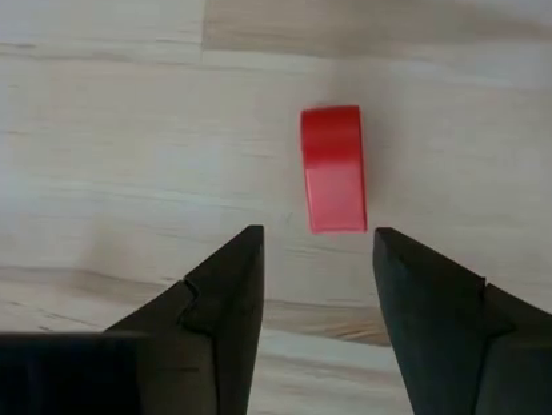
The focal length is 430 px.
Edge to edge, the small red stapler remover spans 1.7 centimeters.
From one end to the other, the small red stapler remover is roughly 3.8 centimeters.
